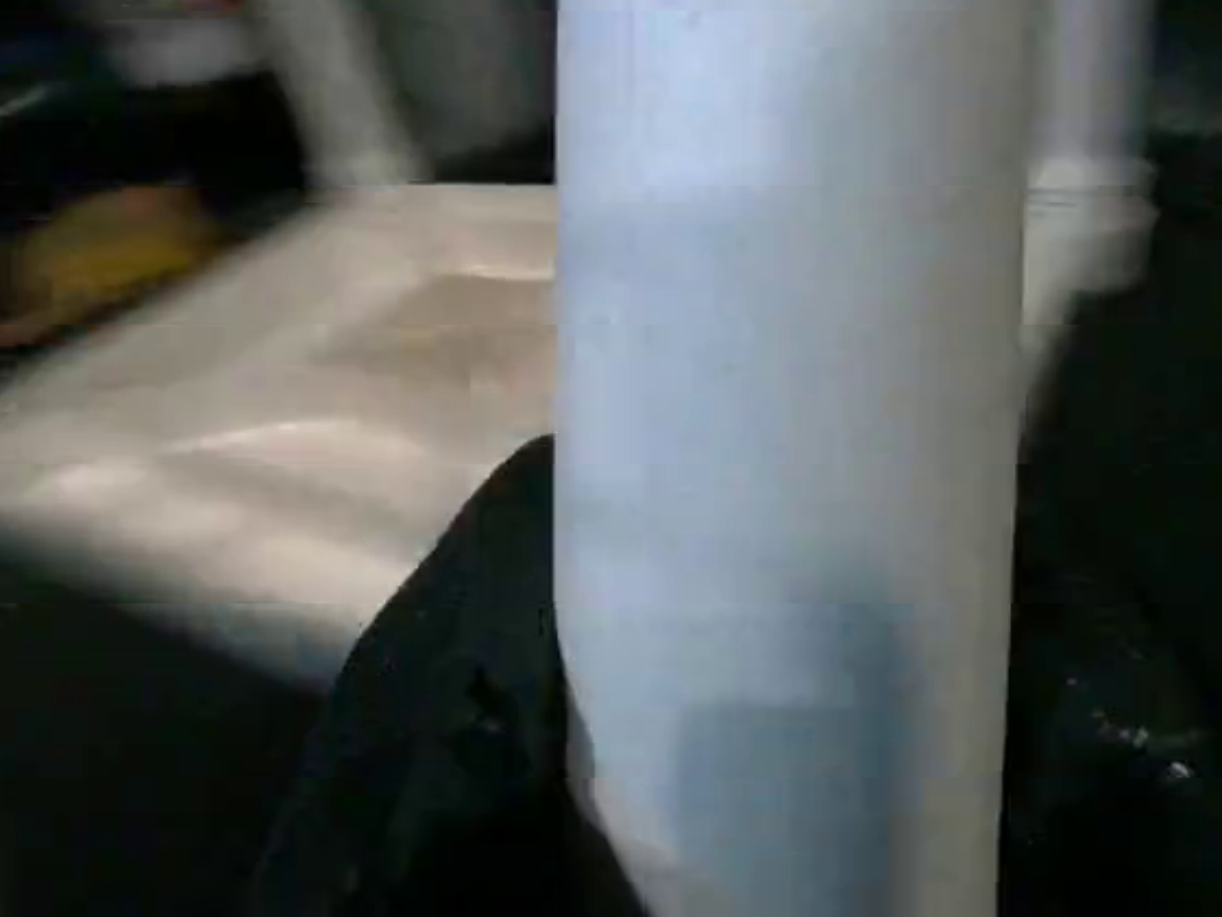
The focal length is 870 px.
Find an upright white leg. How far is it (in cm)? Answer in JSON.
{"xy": [776, 393], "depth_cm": 6.4}
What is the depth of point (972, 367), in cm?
6.7
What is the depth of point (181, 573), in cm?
36.8
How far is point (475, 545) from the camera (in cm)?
8.3
